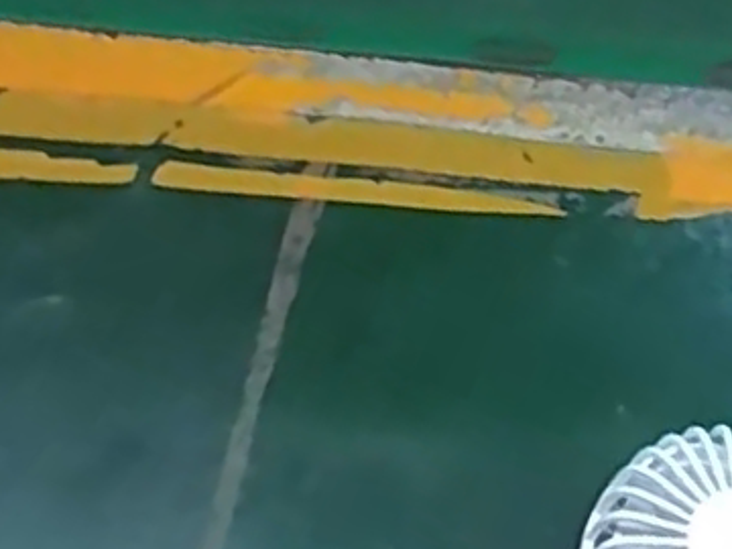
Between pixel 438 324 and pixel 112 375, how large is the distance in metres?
0.121

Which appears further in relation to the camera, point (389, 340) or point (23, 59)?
point (23, 59)

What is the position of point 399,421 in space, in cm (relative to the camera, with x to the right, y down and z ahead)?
(1.3, 5.3, 43.3)

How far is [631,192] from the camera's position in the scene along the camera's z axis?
0.470m

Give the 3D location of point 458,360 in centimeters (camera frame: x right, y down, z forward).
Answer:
(3.5, 3.2, 44.1)

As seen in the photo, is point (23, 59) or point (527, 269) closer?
point (527, 269)

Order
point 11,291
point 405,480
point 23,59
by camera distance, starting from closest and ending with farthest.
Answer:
1. point 405,480
2. point 11,291
3. point 23,59

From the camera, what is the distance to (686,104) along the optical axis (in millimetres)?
490

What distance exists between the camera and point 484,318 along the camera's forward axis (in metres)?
0.448

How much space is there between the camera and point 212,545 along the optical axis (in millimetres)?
420

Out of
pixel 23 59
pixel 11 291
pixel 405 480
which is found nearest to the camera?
pixel 405 480

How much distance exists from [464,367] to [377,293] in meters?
0.046

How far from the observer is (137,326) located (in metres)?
0.464

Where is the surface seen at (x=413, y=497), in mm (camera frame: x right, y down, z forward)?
(18, 78, 418)

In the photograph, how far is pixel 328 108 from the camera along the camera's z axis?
503 mm

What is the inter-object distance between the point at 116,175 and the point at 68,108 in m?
0.042

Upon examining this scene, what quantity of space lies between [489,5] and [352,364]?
0.660 ft

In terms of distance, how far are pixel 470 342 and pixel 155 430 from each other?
0.387 ft

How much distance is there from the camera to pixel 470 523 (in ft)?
1.350

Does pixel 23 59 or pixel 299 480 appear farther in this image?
pixel 23 59

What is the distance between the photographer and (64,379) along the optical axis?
0.455m

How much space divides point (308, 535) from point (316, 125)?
17.4 cm

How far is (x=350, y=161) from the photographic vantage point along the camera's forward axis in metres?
0.490
